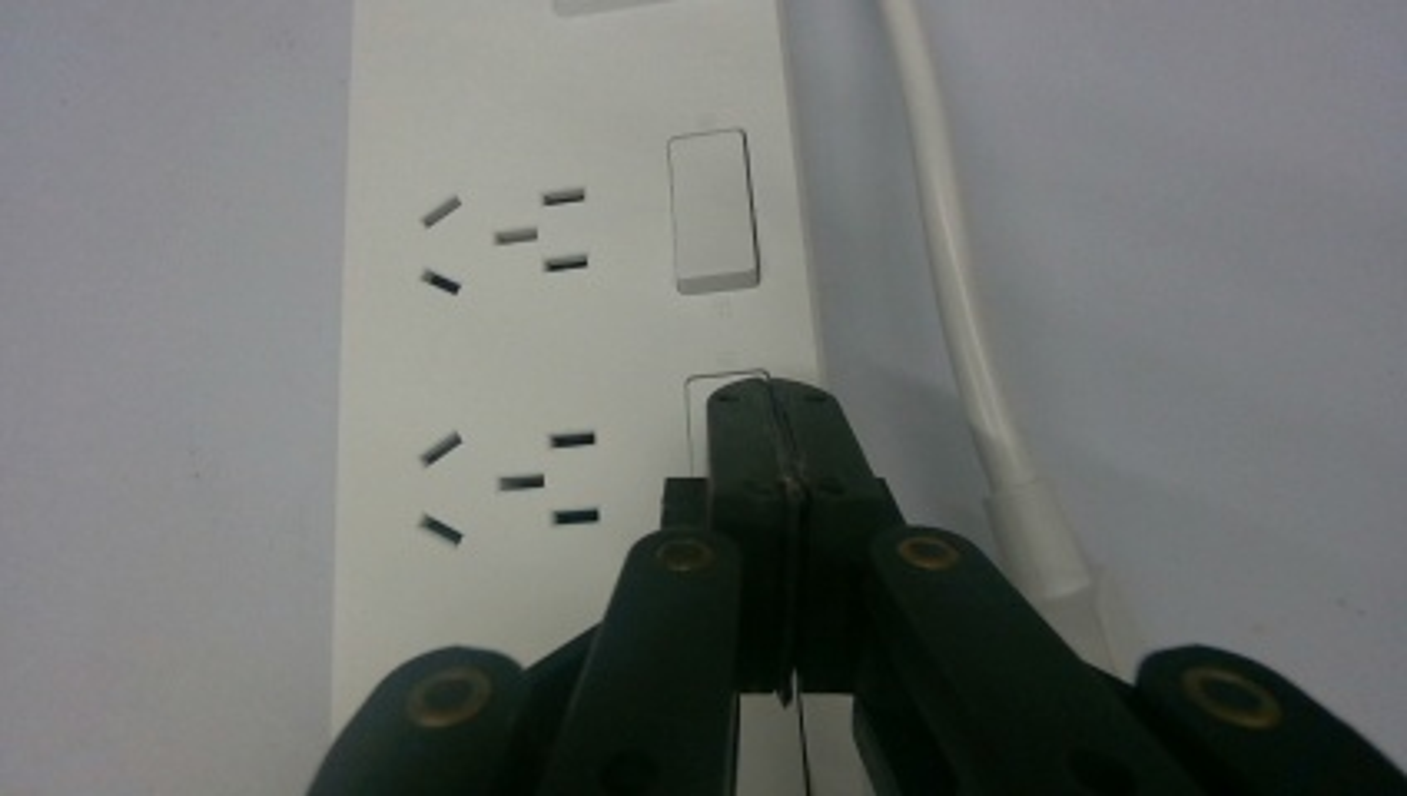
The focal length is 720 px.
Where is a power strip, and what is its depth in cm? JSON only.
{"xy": [579, 276], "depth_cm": 12.6}
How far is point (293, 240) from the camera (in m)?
0.166
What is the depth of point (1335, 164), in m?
0.134
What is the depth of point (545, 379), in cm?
12.3
